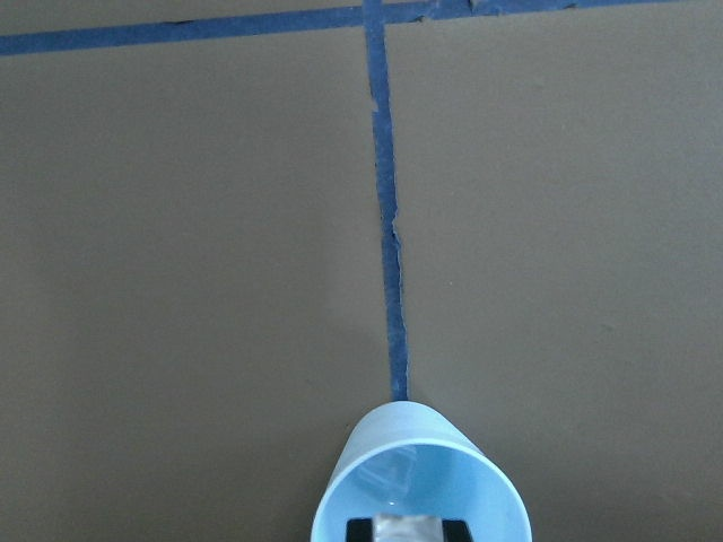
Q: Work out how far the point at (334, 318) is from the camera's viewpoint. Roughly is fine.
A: 26 cm
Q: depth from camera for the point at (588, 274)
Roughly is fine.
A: 26 cm
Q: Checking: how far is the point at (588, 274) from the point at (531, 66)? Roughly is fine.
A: 11 cm
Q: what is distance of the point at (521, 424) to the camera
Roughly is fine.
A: 26 cm
